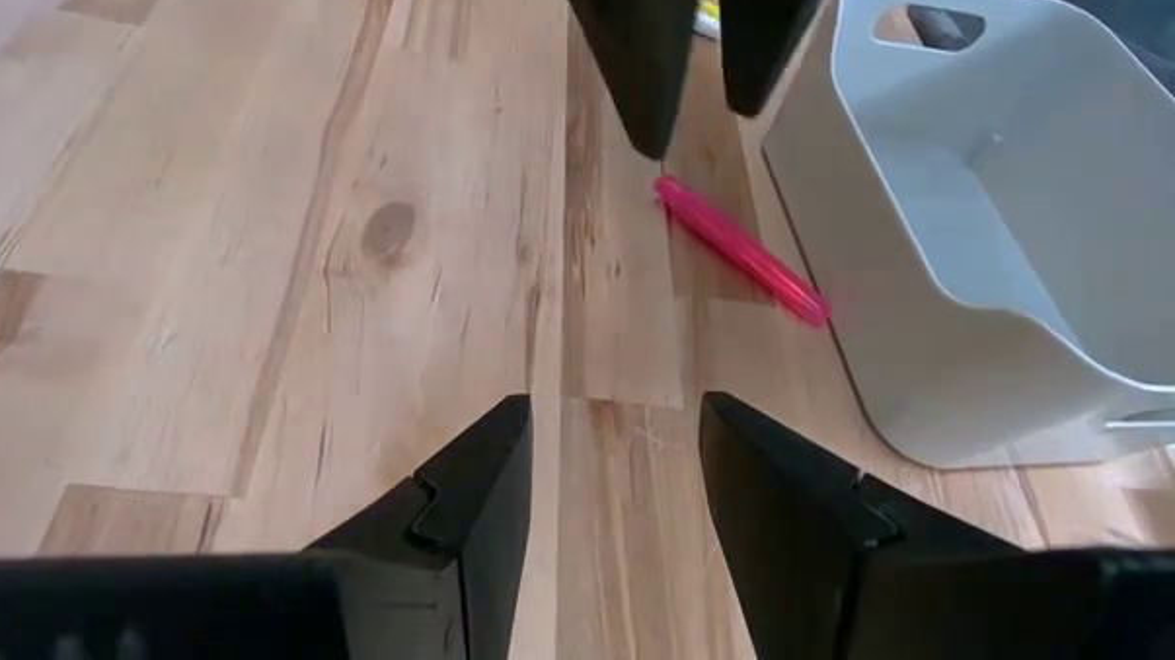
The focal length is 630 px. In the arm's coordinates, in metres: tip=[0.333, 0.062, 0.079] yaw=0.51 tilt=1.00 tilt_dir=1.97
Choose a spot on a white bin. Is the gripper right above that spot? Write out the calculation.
White bin: at (973, 162)
Going straight down, the gripper lands at: (547, 557)
Error right in the picture ≈ 0.223 m
Error up in the picture ≈ 0.210 m
Picture right, in the arm's axes = (cos(yaw), sin(yaw)) = (cos(0.51), sin(0.51)) = (0.873, 0.488)
Picture up, in the arm's axes = (-sin(yaw), cos(yaw)) = (-0.488, 0.873)
Move = error right × picture right + error up × picture up = 0.223 × (0.873, 0.488) + 0.210 × (-0.488, 0.873) = (0.092, 0.292) m
Goal = tip + move = (0.333, 0.062) + (0.092, 0.292) = (0.425, 0.354) m
Length of the move = √(0.092² + 0.292²) = 0.306 m
Lined up (within 0.02 m)? 0.306 ≥ 0.02, so no
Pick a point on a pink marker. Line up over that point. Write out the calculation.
Pink marker: at (714, 228)
Going straight down, the gripper lands at: (547, 557)
Error right in the picture ≈ 0.066 m
Error up in the picture ≈ 0.132 m
Picture right, in the arm's axes = (cos(yaw), sin(yaw)) = (cos(0.51), sin(0.51)) = (0.873, 0.488)
Picture up, in the arm's axes = (-sin(yaw), cos(yaw)) = (-0.488, 0.873)
Move = error right × picture right + error up × picture up = 0.066 × (0.873, 0.488) + 0.132 × (-0.488, 0.873) = (-0.007, 0.147) m
Goal = tip + move = (0.333, 0.062) + (-0.007, 0.147) = (0.326, 0.209) m
Length of the move = √((-0.007)² + 0.147²) = 0.147 m
Already lined up (within 0.02 m)? 0.147 ≥ 0.02, so no
